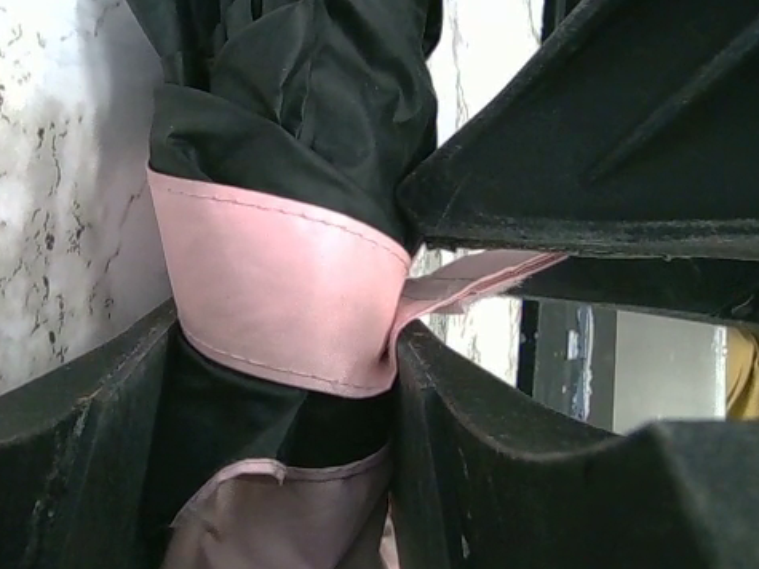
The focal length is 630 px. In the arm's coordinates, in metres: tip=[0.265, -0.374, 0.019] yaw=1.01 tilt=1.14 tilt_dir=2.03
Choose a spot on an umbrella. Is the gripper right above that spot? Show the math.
Umbrella: at (286, 8)
Spot straight below the gripper: (227, 305)
Error right in the picture ~ -0.028 m, after correcting for the viewing angle (in raw pixels, the point is right of the landing spot)
Error up in the picture ~ 0.057 m
Picture right, in the arm's axes = (cos(yaw), sin(yaw)) = (cos(1.01), sin(1.01)) = (0.532, 0.847)
Picture up, in the arm's axes = (-sin(yaw), cos(yaw)) = (-0.847, 0.532)
Move = error right * picture right + error up * picture up = -0.028 * (0.532, 0.847) + 0.057 * (-0.847, 0.532) = (-0.063, 0.007) m
Goal = tip + move = (0.265, -0.374) + (-0.063, 0.007) = (0.202, -0.367) m
Distance to move = sqrt((-0.063)**2 + 0.007**2) = 0.063 m
Lined up (within 0.02 m)? 0.063 >= 0.02, so no
